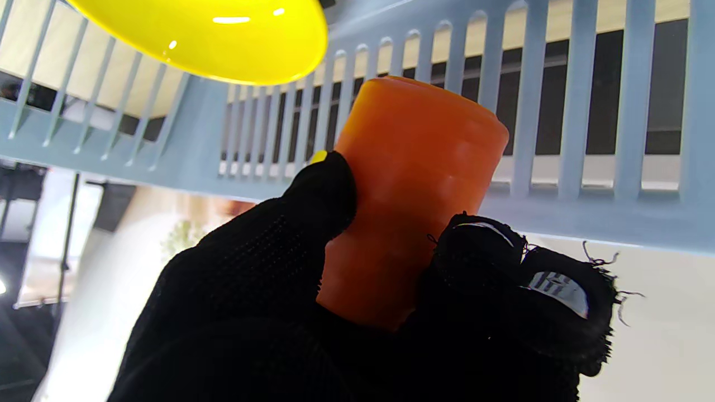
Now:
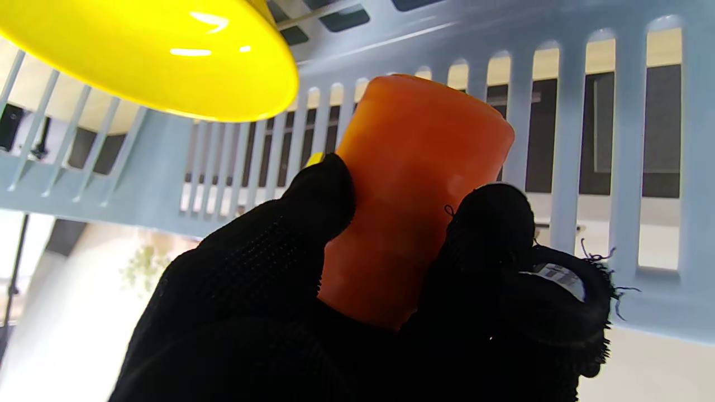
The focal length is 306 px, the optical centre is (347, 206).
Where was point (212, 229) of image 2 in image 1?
[248, 188]
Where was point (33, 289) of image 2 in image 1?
[84, 261]
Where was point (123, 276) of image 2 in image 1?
[164, 248]
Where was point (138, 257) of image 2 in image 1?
[177, 230]
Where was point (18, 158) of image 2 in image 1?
[80, 124]
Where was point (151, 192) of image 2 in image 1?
[192, 159]
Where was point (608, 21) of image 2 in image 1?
out of view
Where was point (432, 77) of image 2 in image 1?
[451, 31]
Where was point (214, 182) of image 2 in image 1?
[249, 146]
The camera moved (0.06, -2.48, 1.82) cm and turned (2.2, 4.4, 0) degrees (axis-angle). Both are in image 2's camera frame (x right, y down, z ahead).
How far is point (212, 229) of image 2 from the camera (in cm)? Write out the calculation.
In image 1: (248, 188)
Lens distortion: small
Without the rotation = (248, 188) rotated by (-2.2, -4.4, 0) degrees = (222, 199)
Shift in y = 199 - 229 = -30 px
Pixels from centre = 199 - 206 = -7 px
Depth = (focal length * move down - pixels from centre * move ahead) / shift = (306 * (-2.48) - (-7) * 1.82) / (-30) = (-758.88 - (-12.74)) / (-30) = -746.14 / (-30) = 24.9 cm
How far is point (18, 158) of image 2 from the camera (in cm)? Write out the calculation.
In image 1: (80, 124)
Lens distortion: too large to triangulate
Depth ≈ 22.8 cm
